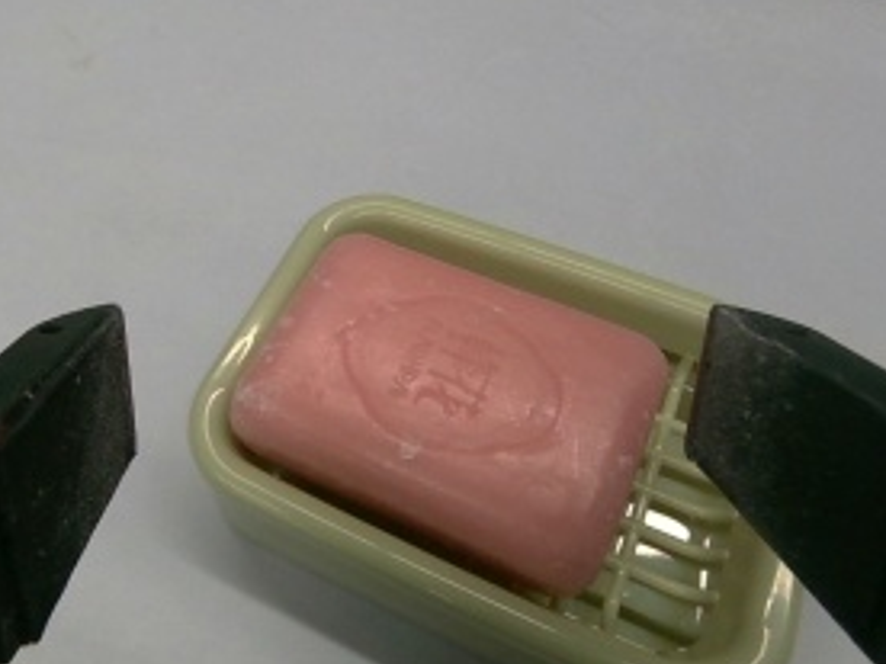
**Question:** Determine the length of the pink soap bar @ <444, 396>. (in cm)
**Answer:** Looks like 7.5 centimeters.

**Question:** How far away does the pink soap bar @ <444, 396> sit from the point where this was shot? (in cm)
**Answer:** The depth is 13.5 centimeters.

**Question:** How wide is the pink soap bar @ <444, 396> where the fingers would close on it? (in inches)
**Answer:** 2.0 inches

